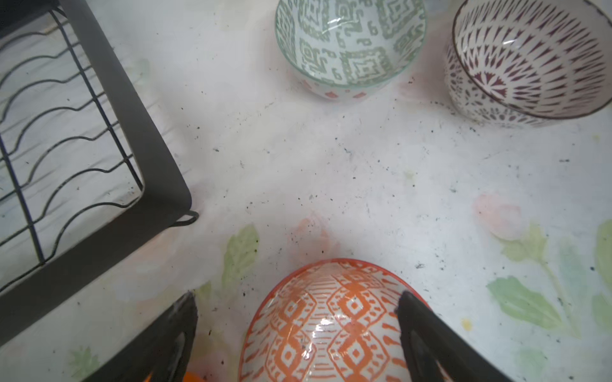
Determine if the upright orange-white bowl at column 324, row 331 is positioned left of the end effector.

nope

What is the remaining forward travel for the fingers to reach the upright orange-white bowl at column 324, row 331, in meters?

0.037 meters in the pointing direction.

